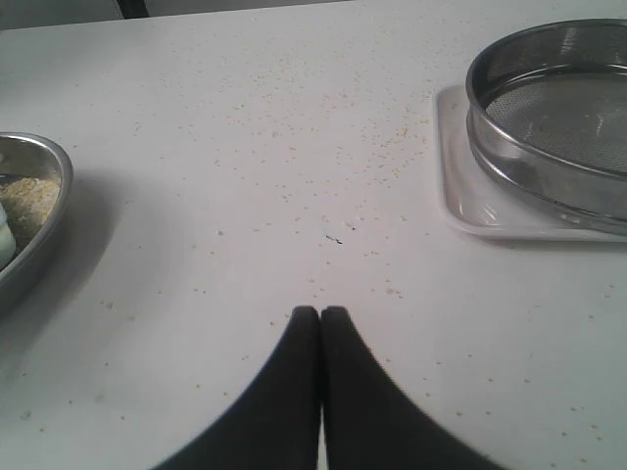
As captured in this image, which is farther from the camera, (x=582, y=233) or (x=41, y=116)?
(x=41, y=116)

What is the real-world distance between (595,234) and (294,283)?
0.19 m

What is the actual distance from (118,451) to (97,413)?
2.6cm

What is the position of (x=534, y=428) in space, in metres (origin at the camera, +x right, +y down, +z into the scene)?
(0.103, 0.099, 0.225)

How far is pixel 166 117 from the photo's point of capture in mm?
482

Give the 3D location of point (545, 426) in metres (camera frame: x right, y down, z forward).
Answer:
(0.108, 0.098, 0.225)

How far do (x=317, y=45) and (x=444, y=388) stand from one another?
0.43 m

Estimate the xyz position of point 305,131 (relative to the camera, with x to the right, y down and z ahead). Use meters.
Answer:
(-0.006, -0.074, 0.434)

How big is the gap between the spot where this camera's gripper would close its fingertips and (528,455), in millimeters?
155

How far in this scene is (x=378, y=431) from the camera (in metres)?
0.07

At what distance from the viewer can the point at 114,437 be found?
244mm

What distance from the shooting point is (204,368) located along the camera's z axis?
10.48 inches

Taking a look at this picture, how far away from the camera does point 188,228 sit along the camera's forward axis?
0.35 m

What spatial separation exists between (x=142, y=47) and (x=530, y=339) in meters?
0.57

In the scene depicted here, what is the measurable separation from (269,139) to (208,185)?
7.5 centimetres

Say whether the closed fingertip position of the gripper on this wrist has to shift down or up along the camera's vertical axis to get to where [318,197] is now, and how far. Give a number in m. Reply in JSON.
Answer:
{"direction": "up", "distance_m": 0.044}

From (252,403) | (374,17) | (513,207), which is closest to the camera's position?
(252,403)

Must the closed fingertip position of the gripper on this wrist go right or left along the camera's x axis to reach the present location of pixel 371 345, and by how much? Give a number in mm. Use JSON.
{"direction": "right", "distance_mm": 31}

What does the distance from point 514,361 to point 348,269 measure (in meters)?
0.11

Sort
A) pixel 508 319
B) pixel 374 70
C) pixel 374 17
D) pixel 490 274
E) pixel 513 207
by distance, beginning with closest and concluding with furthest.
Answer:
pixel 508 319, pixel 490 274, pixel 513 207, pixel 374 70, pixel 374 17

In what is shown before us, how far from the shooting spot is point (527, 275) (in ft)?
0.95

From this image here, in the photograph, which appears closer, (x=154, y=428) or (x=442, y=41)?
(x=154, y=428)

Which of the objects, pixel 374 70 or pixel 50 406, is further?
pixel 374 70

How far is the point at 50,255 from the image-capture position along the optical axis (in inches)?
13.15

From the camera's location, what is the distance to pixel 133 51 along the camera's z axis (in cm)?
61.8

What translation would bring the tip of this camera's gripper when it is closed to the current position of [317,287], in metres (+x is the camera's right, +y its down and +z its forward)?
(0.002, 0.014, 0.180)

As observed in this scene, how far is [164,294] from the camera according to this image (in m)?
0.31
